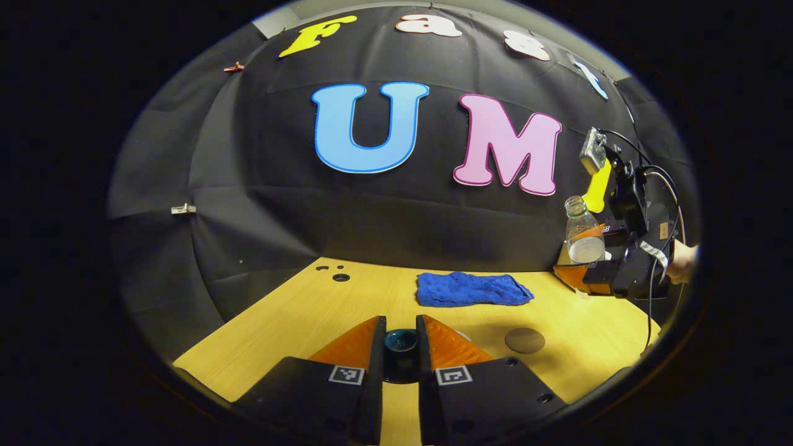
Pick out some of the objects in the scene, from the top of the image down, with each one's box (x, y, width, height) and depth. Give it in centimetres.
- blue letter U: [312, 82, 117, 91], 50.1 cm
- pink letter M: [453, 94, 108, 102], 46.1 cm
- blue cloth: [417, 271, 117, 36], 53.0 cm
- brown round coaster: [505, 328, 40, 25], 30.1 cm

